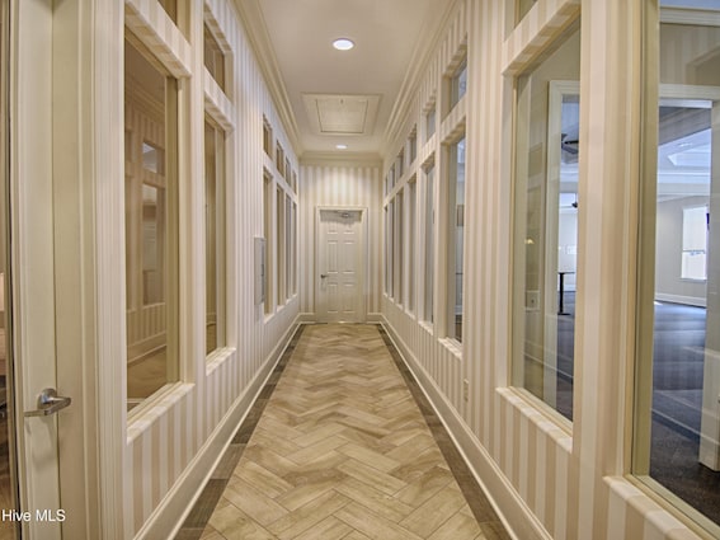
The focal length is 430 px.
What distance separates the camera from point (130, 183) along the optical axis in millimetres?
2060

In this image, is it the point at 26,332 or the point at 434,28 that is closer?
the point at 26,332

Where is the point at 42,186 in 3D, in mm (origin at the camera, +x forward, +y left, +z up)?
(1407, 1041, 275)

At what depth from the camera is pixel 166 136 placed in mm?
2329

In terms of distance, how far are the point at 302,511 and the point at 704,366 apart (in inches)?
82.6

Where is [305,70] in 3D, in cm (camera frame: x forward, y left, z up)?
(490, 62, 227)

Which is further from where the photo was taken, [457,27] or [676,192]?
[457,27]

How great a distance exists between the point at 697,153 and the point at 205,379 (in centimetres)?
266

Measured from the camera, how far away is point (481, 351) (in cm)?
269

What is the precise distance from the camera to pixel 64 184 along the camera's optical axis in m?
1.44

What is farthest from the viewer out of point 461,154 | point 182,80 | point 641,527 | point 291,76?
point 291,76

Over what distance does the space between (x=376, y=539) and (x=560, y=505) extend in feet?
2.93

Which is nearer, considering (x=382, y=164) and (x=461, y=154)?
(x=461, y=154)

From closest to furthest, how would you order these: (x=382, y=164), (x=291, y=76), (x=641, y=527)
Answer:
(x=641, y=527) < (x=291, y=76) < (x=382, y=164)

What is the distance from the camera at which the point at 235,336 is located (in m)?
3.40

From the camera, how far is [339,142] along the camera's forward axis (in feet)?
26.0

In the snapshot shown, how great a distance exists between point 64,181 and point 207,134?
5.64 ft

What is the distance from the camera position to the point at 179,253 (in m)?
2.35

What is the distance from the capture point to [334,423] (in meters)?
3.56

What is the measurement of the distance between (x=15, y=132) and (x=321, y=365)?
4543 mm

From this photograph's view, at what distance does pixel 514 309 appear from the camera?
7.99ft

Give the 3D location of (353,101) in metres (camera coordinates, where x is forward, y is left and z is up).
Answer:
(5.83, 0.09, 2.29)

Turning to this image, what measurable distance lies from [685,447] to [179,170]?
105 inches
